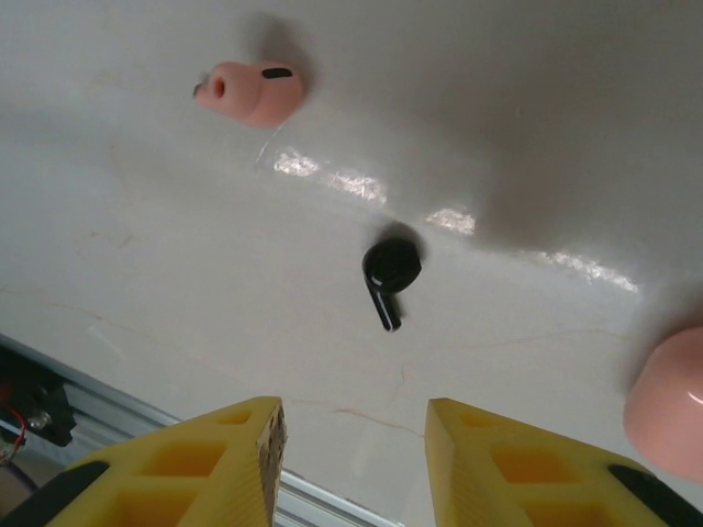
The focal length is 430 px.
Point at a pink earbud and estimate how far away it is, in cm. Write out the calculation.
Pixel: (259, 93)
Edge pixels: (248, 65), (248, 124)
Span in the image = 124 - 65 = 59 px
True span ≈ 1.3 cm
Distance = focal length * true span / span in the image = 430 * 1.3 / 59 = 9.5 cm
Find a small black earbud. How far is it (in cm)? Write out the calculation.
Pixel: (391, 264)
Edge pixels: (371, 292), (419, 273)
Span in the image = sqrt((419 - 371)^2 + (292 - 273)^2) = 52 px
True span ≈ 1.5 cm
Distance = focal length * true span / span in the image = 430 * 1.5 / 52 = 12.4 cm
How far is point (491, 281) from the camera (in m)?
0.121
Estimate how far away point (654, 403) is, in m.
0.107
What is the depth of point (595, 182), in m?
0.098
